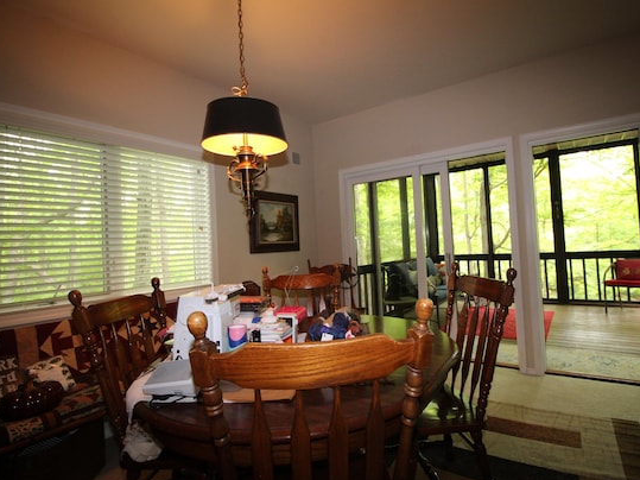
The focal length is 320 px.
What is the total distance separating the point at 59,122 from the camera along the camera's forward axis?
89.5 inches

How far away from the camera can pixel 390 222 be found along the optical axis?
152 inches

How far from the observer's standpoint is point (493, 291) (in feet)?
4.57

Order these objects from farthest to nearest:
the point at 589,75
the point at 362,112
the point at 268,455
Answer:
the point at 362,112 → the point at 589,75 → the point at 268,455

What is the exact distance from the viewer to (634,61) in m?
2.48

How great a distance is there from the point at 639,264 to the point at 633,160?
168cm

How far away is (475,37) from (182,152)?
103 inches

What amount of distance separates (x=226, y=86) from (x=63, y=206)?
179 centimetres

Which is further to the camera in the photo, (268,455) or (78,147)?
(78,147)

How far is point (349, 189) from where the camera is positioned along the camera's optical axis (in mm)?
4072

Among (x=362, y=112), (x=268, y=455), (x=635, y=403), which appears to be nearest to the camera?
(x=268, y=455)

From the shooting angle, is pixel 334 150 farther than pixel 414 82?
Yes

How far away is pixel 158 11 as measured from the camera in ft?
7.15

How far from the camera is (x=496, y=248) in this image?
18.8ft

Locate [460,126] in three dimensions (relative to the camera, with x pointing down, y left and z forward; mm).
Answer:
(-1157, -1441, 3240)

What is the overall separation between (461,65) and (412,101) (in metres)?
0.67

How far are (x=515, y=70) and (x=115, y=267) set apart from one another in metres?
3.84

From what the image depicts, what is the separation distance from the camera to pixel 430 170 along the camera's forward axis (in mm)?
3478

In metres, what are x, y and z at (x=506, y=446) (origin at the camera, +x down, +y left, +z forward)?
(1.26, -1.14, 1.90)

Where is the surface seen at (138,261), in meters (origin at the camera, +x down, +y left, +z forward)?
(0.18, 1.43, 2.65)

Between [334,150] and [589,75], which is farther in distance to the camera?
[334,150]

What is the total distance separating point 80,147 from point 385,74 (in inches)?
101

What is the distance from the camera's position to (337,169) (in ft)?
13.4
